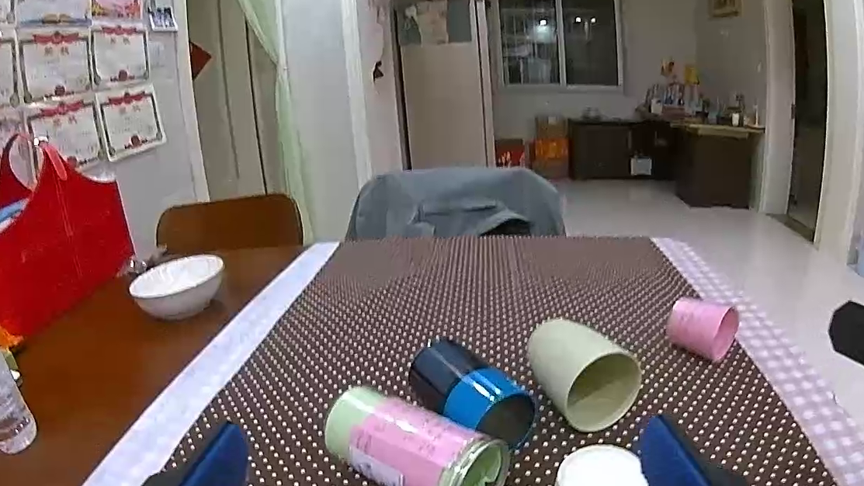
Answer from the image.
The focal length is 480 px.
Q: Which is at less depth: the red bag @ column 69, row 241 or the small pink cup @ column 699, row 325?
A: The small pink cup.
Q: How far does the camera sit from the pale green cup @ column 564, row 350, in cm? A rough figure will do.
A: ~41 centimetres.
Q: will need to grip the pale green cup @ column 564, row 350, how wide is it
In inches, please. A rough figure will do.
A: ~3 inches.
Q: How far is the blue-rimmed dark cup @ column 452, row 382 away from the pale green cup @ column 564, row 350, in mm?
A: ~102 millimetres.
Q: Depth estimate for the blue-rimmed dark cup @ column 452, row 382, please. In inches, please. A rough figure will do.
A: ~15 inches.
